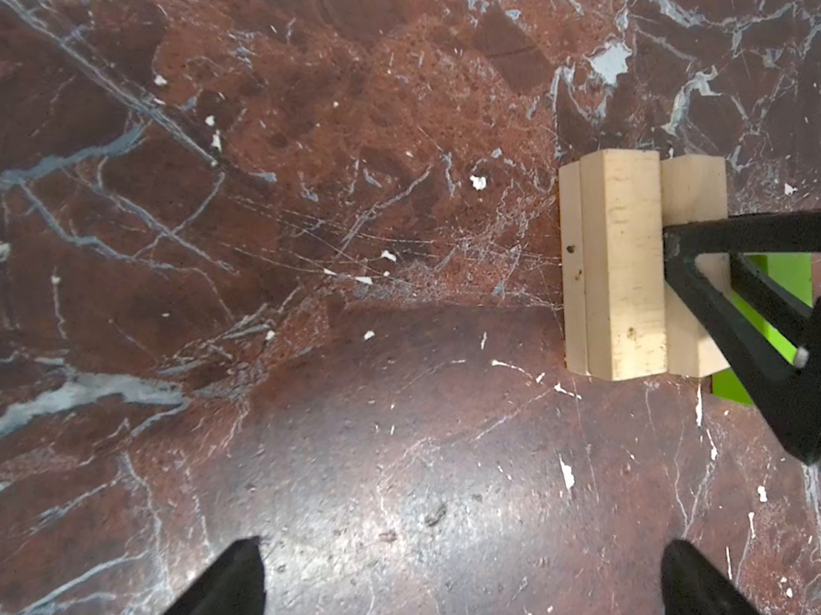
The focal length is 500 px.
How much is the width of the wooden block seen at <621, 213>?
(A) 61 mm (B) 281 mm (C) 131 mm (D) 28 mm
(D) 28 mm
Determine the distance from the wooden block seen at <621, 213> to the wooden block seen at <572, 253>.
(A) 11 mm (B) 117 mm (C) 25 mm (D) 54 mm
(C) 25 mm
